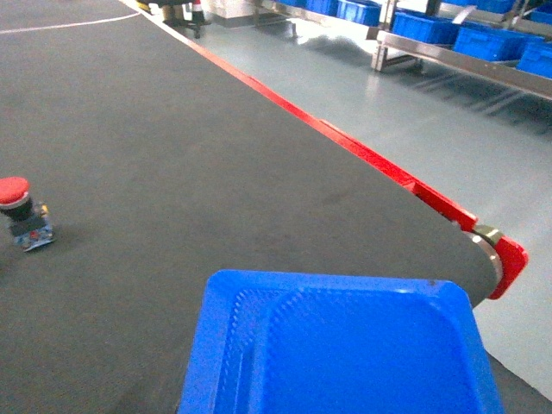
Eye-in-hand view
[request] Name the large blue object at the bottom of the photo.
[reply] a plastic bin
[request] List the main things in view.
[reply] blue bins, a dark table or belt surface with a red edge, metal shelving, a small red-topped object, grey floor
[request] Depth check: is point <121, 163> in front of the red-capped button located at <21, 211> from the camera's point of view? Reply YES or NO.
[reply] NO
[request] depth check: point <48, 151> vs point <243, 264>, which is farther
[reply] Point <48, 151>
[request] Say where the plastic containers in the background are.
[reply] They are on the metal shelves at the upper right.
